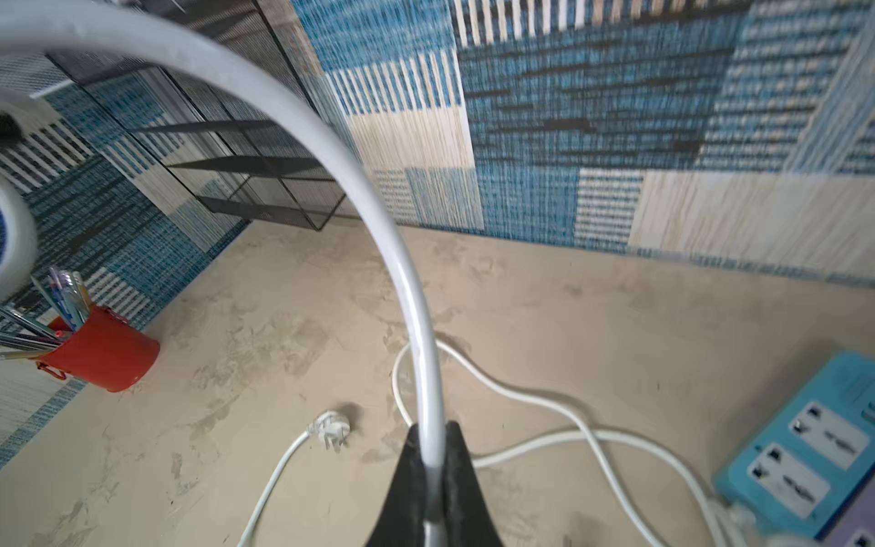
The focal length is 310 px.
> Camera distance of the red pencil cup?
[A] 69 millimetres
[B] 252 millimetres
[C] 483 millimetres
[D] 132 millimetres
C
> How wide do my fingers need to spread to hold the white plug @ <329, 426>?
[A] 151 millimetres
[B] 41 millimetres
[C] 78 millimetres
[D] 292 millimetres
B
